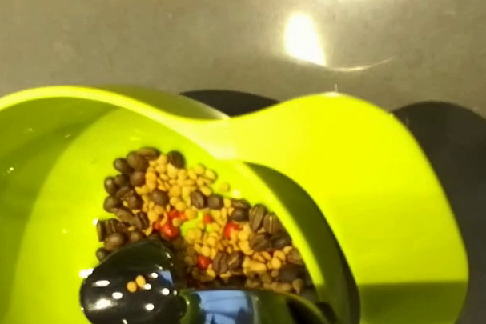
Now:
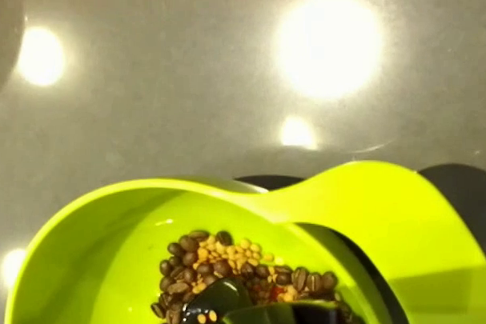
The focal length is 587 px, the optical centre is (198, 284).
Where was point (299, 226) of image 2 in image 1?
[250, 166]
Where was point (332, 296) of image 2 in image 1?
[287, 240]
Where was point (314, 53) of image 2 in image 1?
out of view
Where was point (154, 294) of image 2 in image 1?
[96, 214]
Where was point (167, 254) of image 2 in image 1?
[113, 171]
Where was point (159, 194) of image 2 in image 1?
[98, 104]
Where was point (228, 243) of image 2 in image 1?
[180, 166]
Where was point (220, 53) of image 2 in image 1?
out of view
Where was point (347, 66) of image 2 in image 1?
out of view
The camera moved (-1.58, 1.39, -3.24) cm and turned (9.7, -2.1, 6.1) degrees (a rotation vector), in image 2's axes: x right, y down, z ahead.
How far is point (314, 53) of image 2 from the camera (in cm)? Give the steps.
Match in image 1: out of view, so can't triangulate
Depth by eye ≈ 27.1 cm
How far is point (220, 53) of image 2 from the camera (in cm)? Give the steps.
Match in image 1: out of view, so can't triangulate
Depth by eye ≈ 29.2 cm
